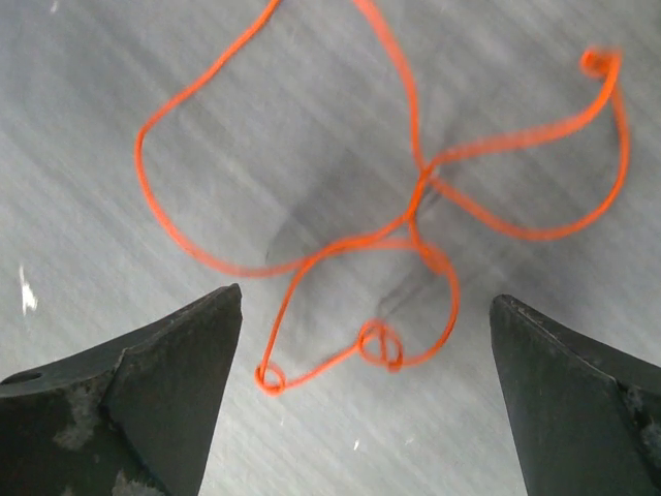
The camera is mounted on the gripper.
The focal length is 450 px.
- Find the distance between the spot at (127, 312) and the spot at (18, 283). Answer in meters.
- Roughly 0.060 m
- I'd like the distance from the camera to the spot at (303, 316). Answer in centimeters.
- Roughly 17.4 cm
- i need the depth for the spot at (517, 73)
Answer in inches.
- Roughly 5.0 in
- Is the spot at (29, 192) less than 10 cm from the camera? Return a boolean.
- False
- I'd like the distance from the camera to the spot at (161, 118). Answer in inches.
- Roughly 6.8 in
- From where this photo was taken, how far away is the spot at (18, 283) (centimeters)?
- Roughly 22.1 cm
